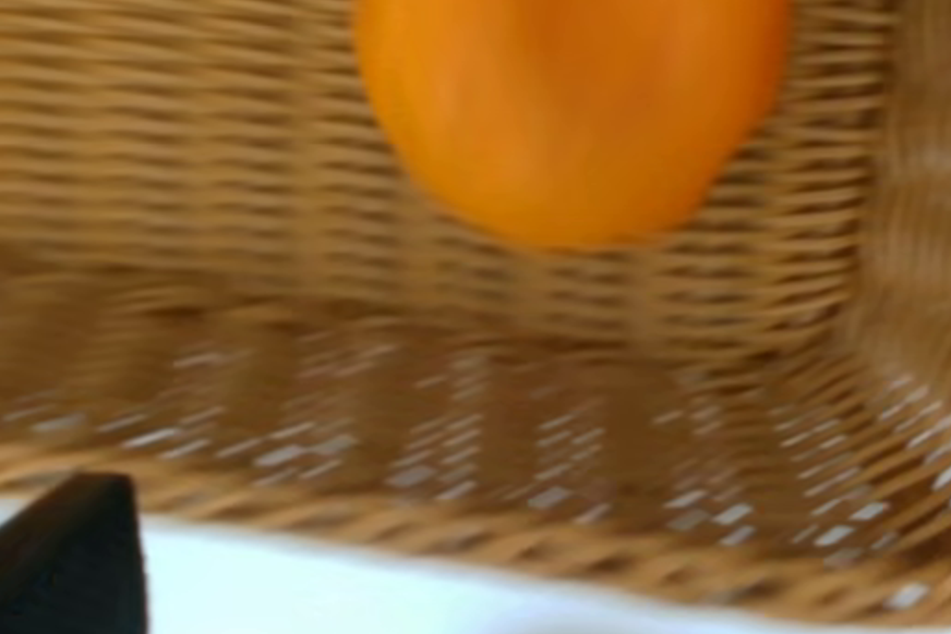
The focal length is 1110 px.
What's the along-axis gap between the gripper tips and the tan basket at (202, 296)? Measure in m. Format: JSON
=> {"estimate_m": 0.123}
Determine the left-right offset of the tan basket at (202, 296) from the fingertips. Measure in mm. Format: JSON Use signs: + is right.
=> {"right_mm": -75}
